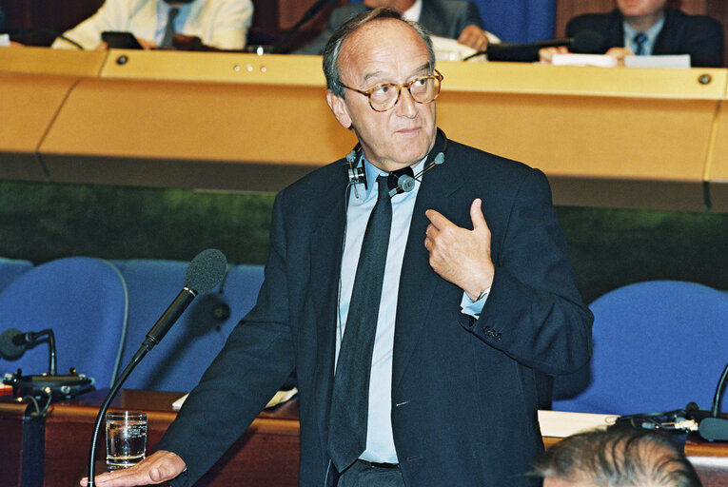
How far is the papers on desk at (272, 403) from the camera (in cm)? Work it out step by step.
Edge pixels: (172, 404), (293, 397)
Physical span ≈ 31.0 cm
Span in pixels = √((293 - 172)² + (404 - 397)²) = 121 px
Focal length ≈ 1840 px
Depth = focal length × physical span / span in pixels = 1840 × 31.0 / 121 = 471.4 cm
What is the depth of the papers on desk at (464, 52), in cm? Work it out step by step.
Edge pixels: (433, 47), (500, 43)
Physical span ≈ 25.3 cm
Span in pixels = √((500 - 433)² + (47 - 43)²) = 67 px
Depth = focal length × physical span / span in pixels = 1840 × 25.3 / 67 = 694.8 cm
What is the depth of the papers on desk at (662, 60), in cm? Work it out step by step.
Edge pixels: (624, 61), (690, 61)
Physical span ≈ 22.3 cm
Span in pixels = 690 - 624 = 66 px
Depth = focal length × physical span / span in pixels = 1840 × 22.3 / 66 = 621.7 cm
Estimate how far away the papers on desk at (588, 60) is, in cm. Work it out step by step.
Edge pixels: (551, 59), (617, 61)
Physical span ≈ 22.5 cm
Span in pixels = √((617 - 551)² + (61 - 59)²) = 66 px
Depth = focal length × physical span / span in pixels = 1840 × 22.5 / 66 = 627.3 cm
